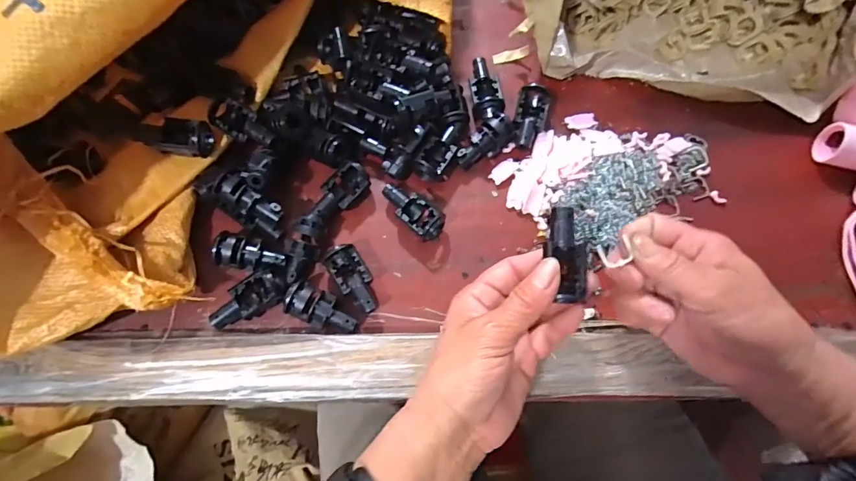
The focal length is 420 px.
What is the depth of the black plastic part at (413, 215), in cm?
32.9
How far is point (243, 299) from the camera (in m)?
0.29
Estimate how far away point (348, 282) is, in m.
0.30
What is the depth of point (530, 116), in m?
0.34
